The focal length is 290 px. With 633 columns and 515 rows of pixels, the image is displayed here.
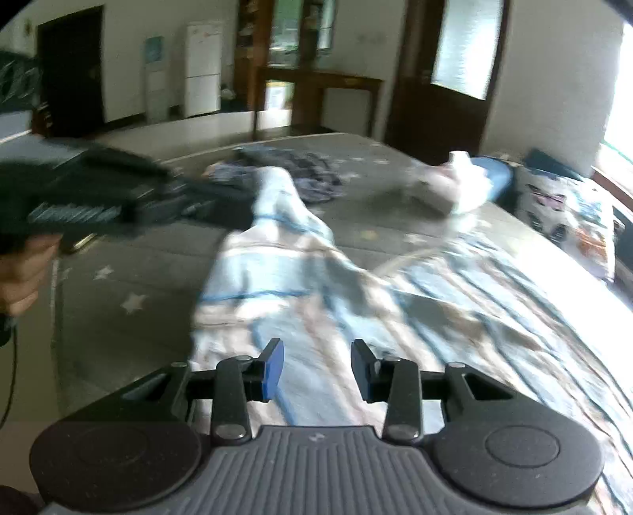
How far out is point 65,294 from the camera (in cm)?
22.5

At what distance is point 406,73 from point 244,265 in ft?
8.147

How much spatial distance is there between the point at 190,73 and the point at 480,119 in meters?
3.415

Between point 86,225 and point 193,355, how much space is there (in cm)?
13.9

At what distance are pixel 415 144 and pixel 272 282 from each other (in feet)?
7.820

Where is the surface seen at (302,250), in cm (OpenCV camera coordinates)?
(-1.4, -2.4, 26.8)

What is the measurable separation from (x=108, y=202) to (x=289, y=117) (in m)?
3.810

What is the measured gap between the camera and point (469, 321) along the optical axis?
0.254m

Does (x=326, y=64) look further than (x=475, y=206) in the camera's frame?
Yes

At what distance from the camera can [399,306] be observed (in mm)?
264

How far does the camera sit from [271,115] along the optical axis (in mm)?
3357

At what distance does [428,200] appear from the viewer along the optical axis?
433 millimetres

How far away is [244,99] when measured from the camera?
369.0 centimetres

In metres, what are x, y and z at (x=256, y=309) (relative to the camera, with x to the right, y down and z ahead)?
(-0.050, 0.026, 0.233)

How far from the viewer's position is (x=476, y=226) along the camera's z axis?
41.5 cm

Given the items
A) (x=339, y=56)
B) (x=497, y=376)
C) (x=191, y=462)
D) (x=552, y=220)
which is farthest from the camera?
(x=339, y=56)

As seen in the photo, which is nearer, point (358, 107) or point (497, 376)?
point (497, 376)

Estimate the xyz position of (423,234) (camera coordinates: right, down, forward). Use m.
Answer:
(0.139, -0.056, 0.372)

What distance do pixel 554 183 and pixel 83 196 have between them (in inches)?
67.39

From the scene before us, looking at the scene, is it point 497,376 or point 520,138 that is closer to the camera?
point 497,376

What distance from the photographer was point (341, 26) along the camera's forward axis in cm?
203.0

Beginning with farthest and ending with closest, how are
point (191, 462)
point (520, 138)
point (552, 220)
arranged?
point (520, 138) → point (552, 220) → point (191, 462)

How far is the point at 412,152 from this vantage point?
2229mm
